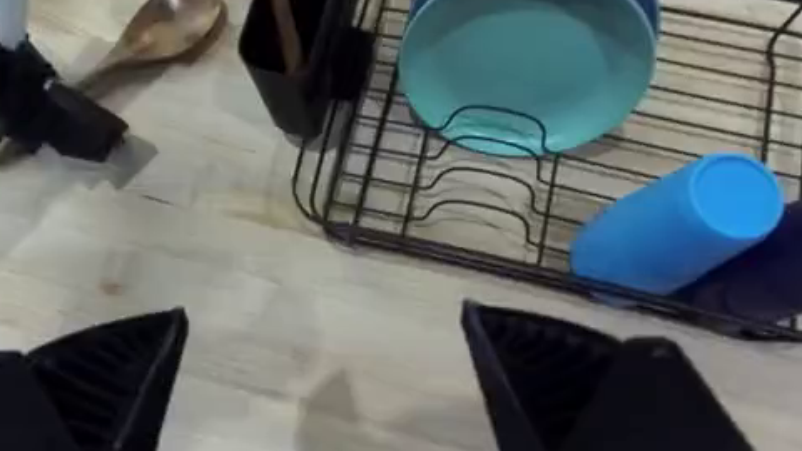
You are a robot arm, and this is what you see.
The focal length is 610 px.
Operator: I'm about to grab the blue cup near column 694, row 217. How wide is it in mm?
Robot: 64 millimeters.
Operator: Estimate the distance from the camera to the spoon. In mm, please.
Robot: 565 millimeters.
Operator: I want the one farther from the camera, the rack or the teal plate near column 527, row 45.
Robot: The rack.
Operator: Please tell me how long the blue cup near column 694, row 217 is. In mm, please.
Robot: 143 millimeters.
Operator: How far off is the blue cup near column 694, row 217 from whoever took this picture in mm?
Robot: 340 millimeters.
